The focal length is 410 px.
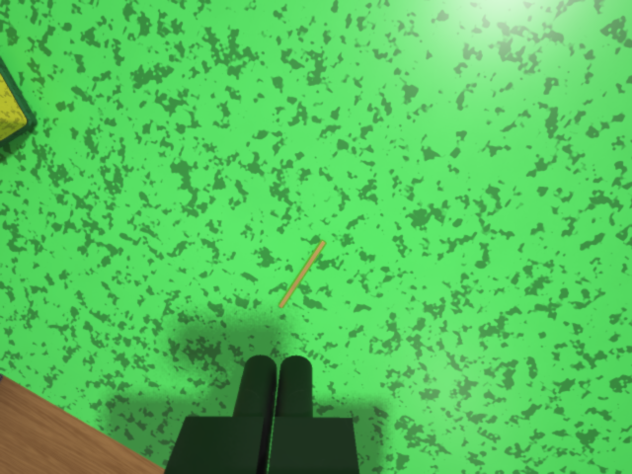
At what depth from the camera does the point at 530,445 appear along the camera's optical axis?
22.5 centimetres

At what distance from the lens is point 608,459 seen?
22.0 centimetres

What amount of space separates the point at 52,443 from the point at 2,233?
1.57 metres

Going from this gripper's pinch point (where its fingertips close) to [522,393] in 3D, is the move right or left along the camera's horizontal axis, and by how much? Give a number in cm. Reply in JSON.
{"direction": "right", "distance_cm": 12.4}

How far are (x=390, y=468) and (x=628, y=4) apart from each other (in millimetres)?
259

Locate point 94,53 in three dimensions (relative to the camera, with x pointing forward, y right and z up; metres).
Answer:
(0.212, -0.114, 0.094)

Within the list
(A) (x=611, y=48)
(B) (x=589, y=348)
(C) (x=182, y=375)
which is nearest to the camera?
(A) (x=611, y=48)

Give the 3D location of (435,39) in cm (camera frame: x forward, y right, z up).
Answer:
(18.9, 5.5, 9.0)

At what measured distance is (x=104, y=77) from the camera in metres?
0.21

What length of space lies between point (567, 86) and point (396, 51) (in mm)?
78

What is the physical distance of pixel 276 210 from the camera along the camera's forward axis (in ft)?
0.71

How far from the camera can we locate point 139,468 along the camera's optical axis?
139.8 centimetres

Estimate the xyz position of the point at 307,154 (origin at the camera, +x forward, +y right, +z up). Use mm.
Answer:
(208, -4, 42)

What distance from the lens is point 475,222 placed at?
204mm

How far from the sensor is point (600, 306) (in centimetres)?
20.4

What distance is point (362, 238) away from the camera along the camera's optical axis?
0.21m

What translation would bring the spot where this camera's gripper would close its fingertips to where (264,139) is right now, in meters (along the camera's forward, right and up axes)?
(0.056, -0.012, 0.101)

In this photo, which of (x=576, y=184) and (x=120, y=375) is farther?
(x=120, y=375)

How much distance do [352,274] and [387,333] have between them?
0.125 ft

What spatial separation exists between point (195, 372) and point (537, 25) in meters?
0.25

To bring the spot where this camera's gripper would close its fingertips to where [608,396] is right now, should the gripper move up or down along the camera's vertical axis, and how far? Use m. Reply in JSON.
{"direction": "down", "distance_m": 0.031}

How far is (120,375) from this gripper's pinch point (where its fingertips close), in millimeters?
149

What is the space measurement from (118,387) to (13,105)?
17.0 cm

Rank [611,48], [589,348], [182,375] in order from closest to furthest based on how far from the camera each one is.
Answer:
[611,48]
[589,348]
[182,375]

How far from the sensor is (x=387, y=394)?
23.0 centimetres
